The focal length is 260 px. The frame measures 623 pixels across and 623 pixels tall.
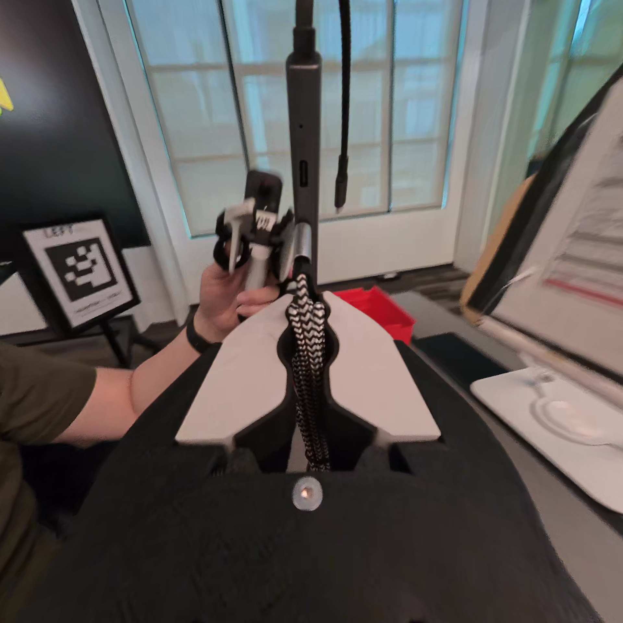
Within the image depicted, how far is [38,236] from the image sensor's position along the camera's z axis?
64.9 centimetres

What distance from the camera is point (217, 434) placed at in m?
0.065

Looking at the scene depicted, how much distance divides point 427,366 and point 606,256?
35.6 cm

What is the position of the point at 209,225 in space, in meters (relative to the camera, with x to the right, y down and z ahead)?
(-1.076, -0.912, 2.756)

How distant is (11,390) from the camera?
0.326 m

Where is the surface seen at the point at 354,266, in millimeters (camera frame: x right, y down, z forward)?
(525, -553, 3216)

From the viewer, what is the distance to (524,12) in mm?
2208

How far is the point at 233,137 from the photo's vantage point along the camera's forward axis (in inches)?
99.41

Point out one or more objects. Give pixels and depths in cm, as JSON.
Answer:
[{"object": "red bin", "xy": [377, 310], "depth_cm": 65.3}, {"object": "framed sheet", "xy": [573, 236], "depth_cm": 31.6}, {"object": "silver plug", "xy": [300, 242], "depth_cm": 9.9}, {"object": "slim grey hub", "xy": [305, 152], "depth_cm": 7.7}]

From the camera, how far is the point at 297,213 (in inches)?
3.69

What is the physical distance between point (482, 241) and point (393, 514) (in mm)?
3617

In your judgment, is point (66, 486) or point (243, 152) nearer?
point (66, 486)

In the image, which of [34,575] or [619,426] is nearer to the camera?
[34,575]

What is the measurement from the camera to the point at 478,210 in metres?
2.966

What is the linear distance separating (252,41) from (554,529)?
337.4 centimetres

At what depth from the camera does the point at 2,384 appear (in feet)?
1.052

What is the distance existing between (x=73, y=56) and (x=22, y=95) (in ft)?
0.808

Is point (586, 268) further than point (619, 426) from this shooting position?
No
